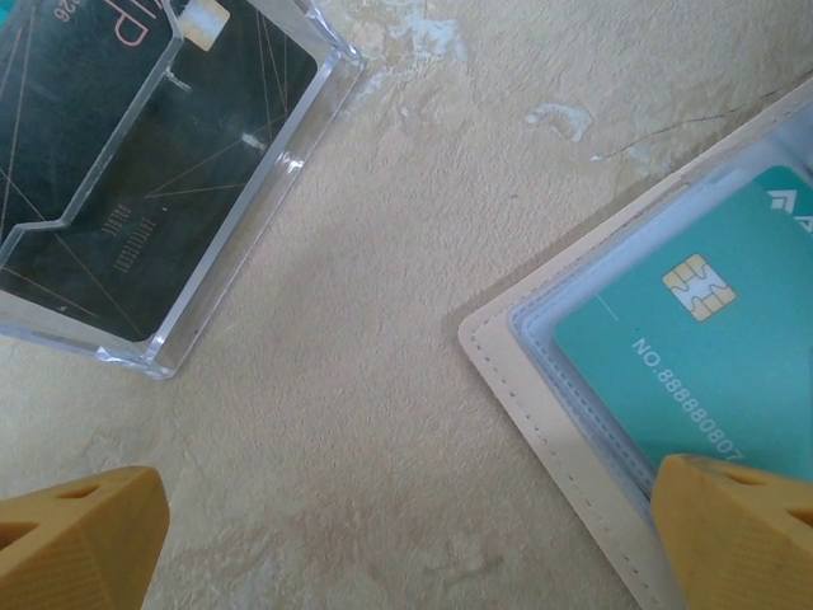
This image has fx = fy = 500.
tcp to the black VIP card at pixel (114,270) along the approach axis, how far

4.2 cm

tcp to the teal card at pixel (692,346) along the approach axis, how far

1.3 cm

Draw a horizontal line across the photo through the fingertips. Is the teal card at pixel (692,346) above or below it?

above

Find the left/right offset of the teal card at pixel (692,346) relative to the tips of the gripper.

5.5 cm to the right

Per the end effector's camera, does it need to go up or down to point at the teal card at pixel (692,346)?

up

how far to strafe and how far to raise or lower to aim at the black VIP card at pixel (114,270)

7.2 cm to the left; 2.6 cm up

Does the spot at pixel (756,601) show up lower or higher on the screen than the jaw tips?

lower

